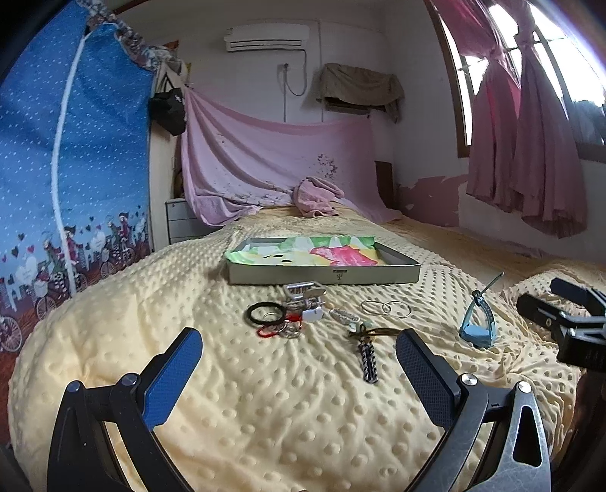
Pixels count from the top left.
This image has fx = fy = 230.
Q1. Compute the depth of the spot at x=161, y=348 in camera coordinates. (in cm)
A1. 18.1 cm

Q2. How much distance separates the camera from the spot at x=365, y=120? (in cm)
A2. 184.3 cm

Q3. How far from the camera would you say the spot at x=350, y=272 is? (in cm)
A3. 37.7 cm

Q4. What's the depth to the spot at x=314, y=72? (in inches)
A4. 65.3 in

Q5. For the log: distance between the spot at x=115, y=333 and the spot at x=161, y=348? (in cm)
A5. 4.8 cm

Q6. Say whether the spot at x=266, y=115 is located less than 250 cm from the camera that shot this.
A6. Yes

